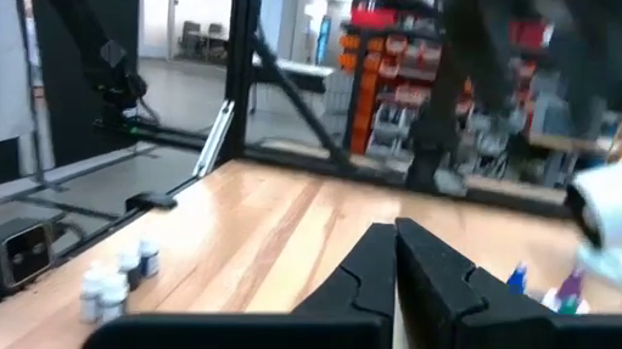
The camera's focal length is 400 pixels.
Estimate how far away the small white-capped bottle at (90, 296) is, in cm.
32.1
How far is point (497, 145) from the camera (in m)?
2.185
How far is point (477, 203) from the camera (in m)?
0.723
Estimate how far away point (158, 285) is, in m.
0.369
